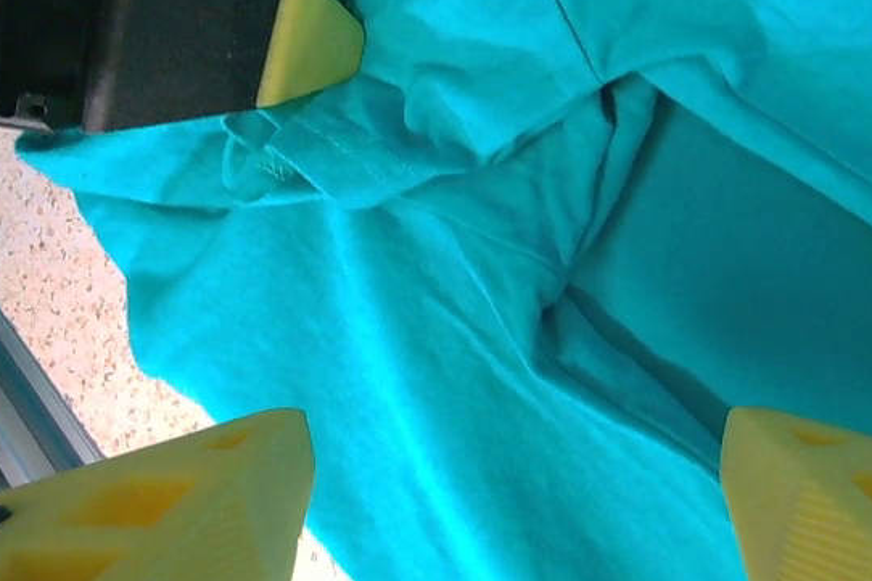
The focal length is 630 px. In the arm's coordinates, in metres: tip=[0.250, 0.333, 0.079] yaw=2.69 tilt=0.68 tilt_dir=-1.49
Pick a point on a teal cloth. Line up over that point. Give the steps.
Teal cloth: at (662, 163)
Spot straight below the gripper: (610, 380)
Offset right in the picture ≈ 0.013 m
Offset up in the picture ≈ 0.051 m
Picture right, in the arm's axes = (cos(yaw), sin(yaw)) = (cos(2.69), sin(2.69)) = (-0.900, 0.436)
Picture up, in the arm's axes = (-sin(yaw), cos(yaw)) = (-0.436, -0.900)
Move = offset right × picture right + offset up × picture up = 0.013 × (-0.900, 0.436) + 0.051 × (-0.436, -0.900) = (-0.034, -0.040) m
Target = tip + move = (0.250, 0.333) + (-0.034, -0.040) = (0.216, 0.293) m
Length of the move = √((-0.034)² + (-0.040)²) = 0.052 m
Lined up before moving (within 0.02 m)? 0.052 ≥ 0.02, so no
